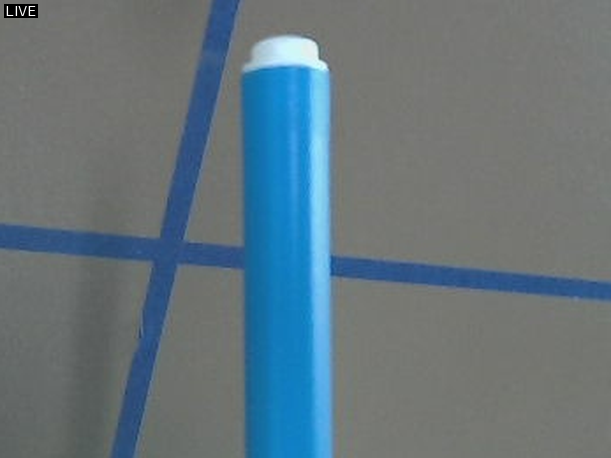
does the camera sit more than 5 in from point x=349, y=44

yes

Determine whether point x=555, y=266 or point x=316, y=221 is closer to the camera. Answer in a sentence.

Between point x=555, y=266 and point x=316, y=221, the one that comes first in depth is point x=316, y=221.

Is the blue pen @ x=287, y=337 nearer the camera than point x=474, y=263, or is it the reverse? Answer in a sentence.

From the camera's viewpoint, the closer of the blue pen @ x=287, y=337 and point x=474, y=263 is the blue pen @ x=287, y=337.

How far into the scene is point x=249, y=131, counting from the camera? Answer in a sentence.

The z-distance from the camera to point x=249, y=131 is 5.1 in.

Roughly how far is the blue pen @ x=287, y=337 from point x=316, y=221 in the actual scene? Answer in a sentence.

The distance separating the blue pen @ x=287, y=337 and point x=316, y=221 is roughly 0.7 in.

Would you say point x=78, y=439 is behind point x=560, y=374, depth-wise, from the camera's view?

no

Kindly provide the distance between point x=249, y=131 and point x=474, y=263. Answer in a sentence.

Point x=249, y=131 and point x=474, y=263 are 10.5 in apart.

